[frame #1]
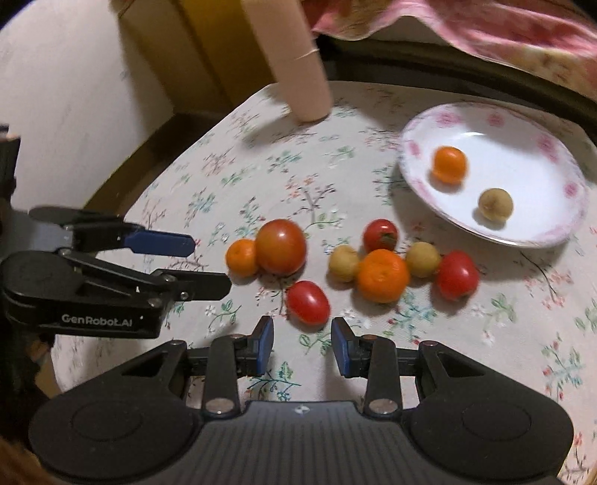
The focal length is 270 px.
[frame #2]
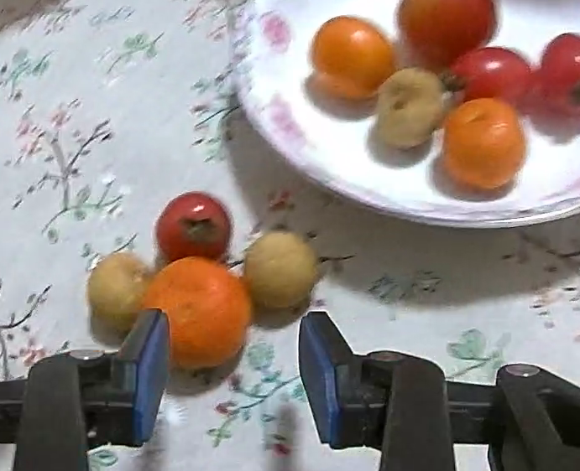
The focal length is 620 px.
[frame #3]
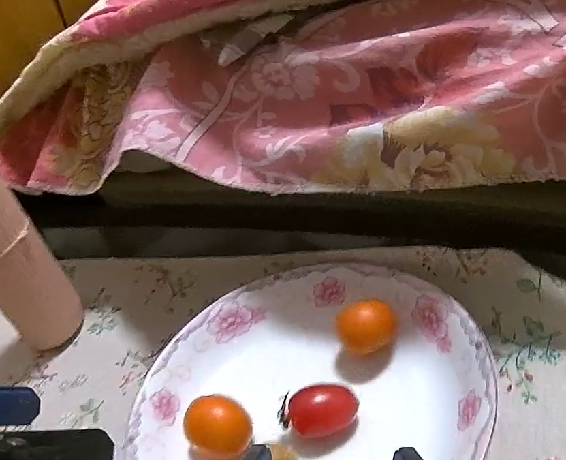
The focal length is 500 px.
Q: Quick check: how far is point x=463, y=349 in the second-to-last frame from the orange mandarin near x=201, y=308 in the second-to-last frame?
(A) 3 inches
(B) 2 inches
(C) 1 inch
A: A
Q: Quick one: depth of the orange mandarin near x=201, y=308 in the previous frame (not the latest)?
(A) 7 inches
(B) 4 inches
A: A
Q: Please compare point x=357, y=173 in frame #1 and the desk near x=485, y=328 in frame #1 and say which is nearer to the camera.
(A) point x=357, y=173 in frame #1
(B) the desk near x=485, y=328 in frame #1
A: B
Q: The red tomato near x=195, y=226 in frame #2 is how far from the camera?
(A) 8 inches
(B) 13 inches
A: A
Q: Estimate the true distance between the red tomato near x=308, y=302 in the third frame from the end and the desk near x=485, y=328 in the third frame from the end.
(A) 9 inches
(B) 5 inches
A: B
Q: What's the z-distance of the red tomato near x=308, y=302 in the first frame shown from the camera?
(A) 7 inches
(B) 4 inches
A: A
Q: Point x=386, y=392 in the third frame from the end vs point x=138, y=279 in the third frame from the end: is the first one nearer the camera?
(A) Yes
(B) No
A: A
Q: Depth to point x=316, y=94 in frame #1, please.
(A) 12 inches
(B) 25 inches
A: A
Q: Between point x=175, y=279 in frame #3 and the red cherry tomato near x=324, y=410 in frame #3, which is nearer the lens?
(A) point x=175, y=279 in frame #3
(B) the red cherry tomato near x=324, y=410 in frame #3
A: B
